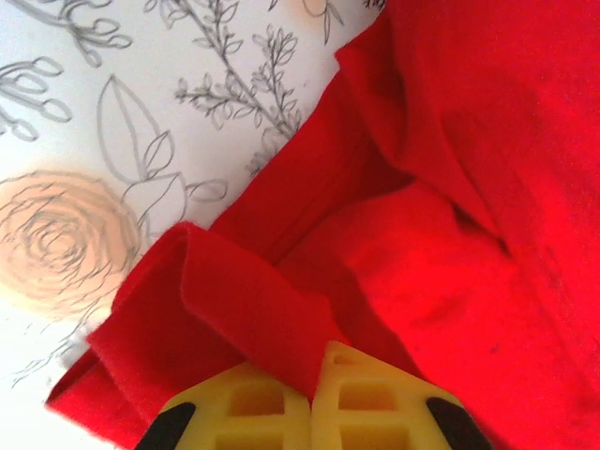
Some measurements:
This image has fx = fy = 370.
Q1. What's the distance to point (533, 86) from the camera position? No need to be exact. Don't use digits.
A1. One hundred twenty-one millimetres

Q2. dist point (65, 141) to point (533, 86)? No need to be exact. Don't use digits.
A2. One hundred forty-one millimetres

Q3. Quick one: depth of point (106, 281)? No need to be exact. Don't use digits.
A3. Ninety-eight millimetres

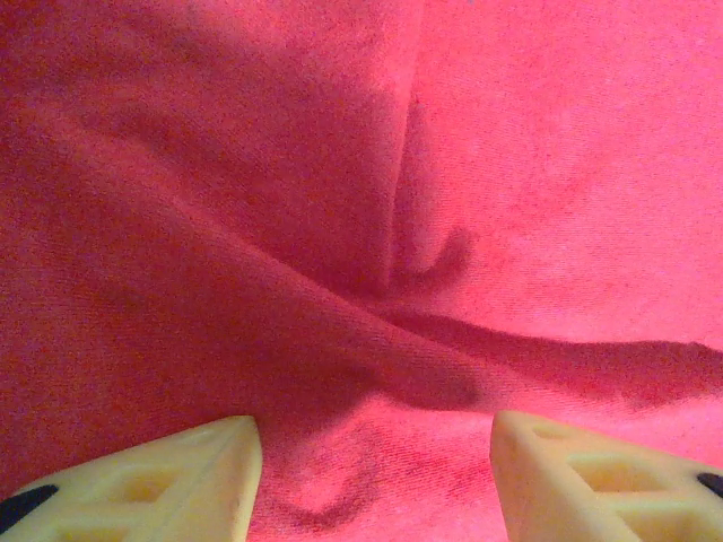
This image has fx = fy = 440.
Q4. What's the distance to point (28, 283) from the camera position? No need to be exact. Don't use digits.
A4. Seventy-six millimetres

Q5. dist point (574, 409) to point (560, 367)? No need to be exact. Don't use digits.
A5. Eleven millimetres

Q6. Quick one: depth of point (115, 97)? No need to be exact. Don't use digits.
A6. Eighty millimetres

